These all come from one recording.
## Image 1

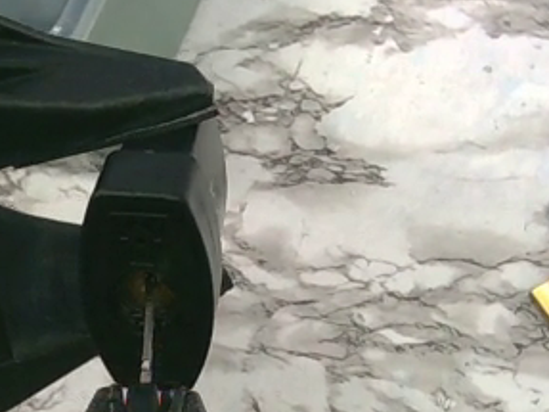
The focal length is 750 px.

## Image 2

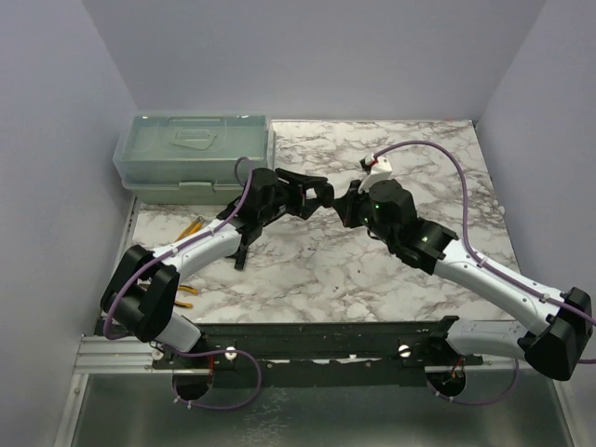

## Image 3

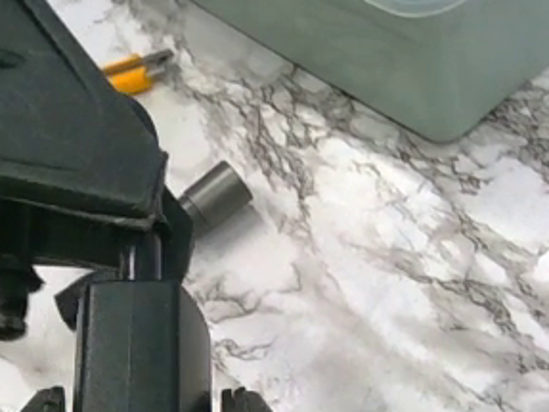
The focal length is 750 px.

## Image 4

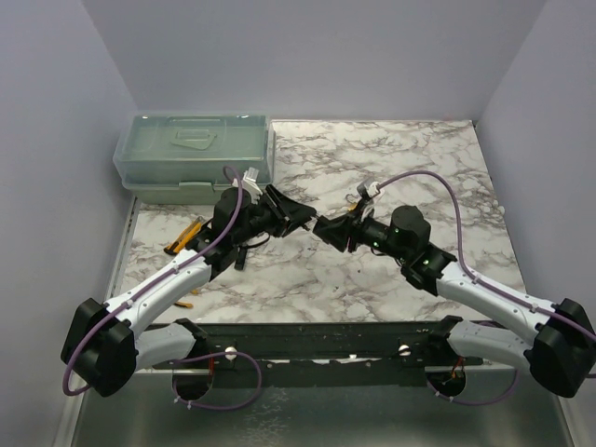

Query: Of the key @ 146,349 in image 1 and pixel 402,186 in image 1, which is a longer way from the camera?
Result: Pixel 402,186 in image 1 is more distant.
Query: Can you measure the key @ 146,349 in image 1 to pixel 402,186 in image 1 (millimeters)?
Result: 272 millimetres
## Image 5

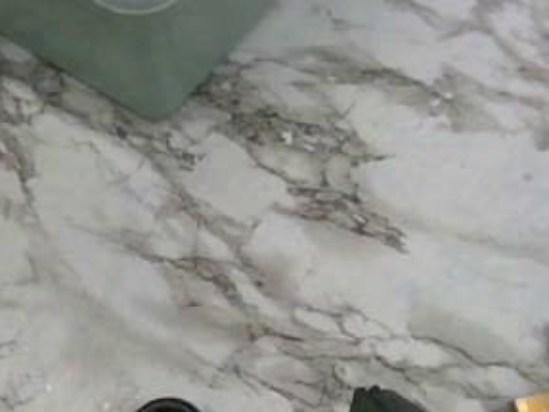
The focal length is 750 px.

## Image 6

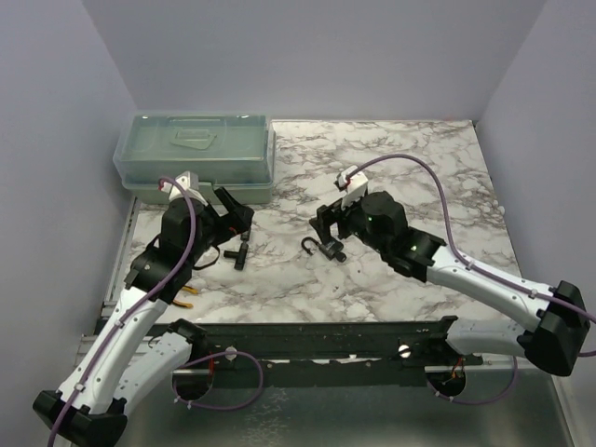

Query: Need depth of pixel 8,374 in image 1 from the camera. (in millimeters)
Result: Roughly 192 millimetres.
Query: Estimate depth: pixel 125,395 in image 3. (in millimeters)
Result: Its depth is about 114 millimetres.
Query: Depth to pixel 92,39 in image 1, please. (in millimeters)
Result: Depth: 356 millimetres.
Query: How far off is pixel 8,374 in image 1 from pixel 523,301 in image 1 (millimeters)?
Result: Somewhere around 260 millimetres.
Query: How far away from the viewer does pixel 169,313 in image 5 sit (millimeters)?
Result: Estimated at 377 millimetres.
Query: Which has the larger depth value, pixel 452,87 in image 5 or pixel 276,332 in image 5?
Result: pixel 452,87 in image 5
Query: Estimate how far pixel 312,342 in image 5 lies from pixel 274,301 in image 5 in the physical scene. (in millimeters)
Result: Approximately 28 millimetres.
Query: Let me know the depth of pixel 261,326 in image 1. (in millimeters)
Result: Depth: 390 millimetres.
